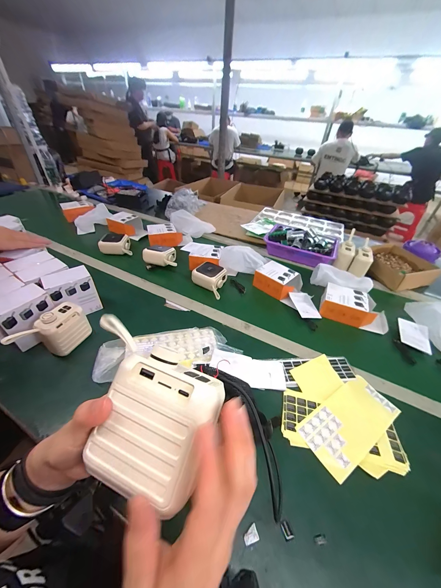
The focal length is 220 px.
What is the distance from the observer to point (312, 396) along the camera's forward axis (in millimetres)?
448

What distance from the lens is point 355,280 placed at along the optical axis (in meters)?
0.697

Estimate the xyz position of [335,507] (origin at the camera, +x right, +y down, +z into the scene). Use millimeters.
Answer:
(170, 316, 324)

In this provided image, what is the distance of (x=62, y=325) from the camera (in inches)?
18.07

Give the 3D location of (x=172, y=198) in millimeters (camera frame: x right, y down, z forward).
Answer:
(-265, -521, 1201)

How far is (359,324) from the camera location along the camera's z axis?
0.615 metres

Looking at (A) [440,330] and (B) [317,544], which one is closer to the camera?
(B) [317,544]

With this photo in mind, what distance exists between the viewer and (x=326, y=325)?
0.624m

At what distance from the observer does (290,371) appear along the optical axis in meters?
0.483

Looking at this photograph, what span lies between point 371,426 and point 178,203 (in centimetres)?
117.4

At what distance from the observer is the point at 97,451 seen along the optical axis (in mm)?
163

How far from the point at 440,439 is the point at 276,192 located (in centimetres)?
203.8

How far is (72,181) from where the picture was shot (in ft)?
4.415

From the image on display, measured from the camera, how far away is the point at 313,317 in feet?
2.074

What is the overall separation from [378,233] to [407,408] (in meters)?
2.121

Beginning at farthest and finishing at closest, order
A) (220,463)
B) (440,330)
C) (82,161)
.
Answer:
(82,161), (440,330), (220,463)

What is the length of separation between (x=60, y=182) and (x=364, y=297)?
1876 millimetres

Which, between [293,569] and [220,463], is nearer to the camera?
[220,463]

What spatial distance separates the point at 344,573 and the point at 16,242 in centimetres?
91.2

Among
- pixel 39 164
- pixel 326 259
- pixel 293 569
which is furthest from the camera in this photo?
pixel 39 164

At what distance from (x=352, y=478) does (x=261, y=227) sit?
3.064 ft

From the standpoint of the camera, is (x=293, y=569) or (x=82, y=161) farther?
(x=82, y=161)

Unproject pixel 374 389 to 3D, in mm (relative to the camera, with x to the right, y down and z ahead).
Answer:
(330, 205, 470)
